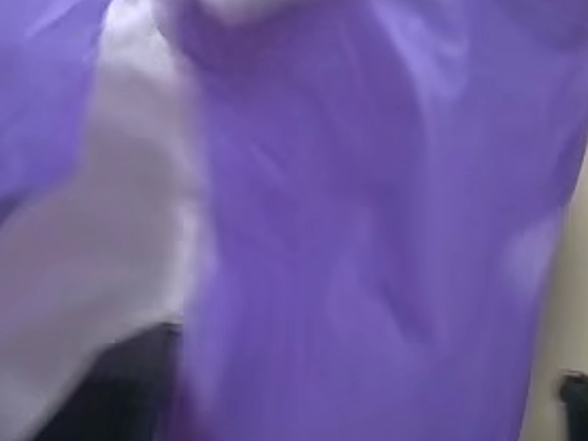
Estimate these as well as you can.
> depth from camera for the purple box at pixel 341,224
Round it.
Around 4 in
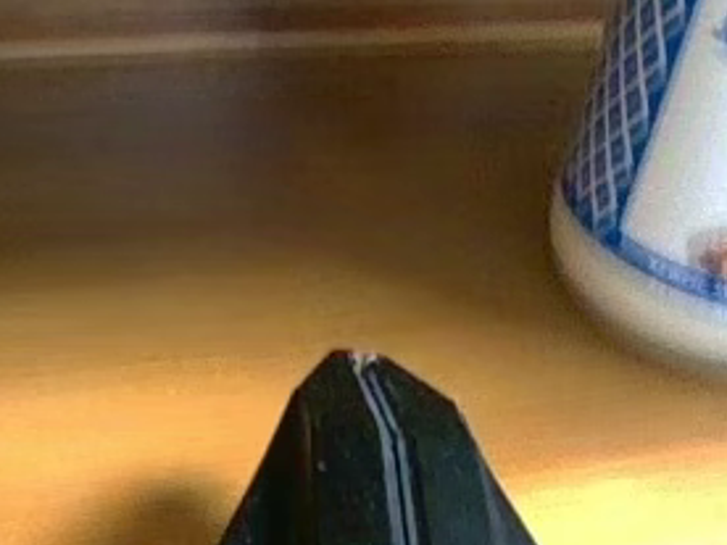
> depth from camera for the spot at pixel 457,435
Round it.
Around 3 in
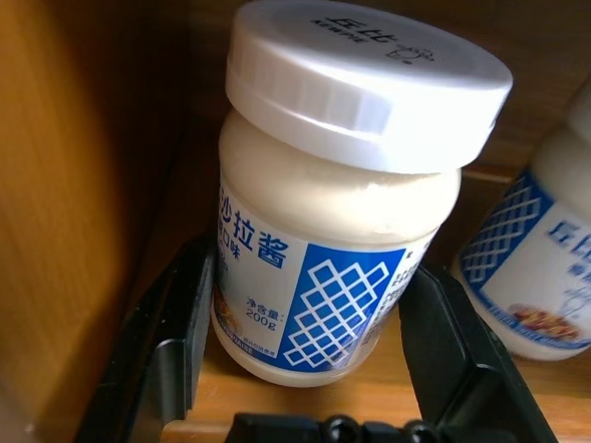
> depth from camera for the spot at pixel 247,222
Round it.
Around 3 in
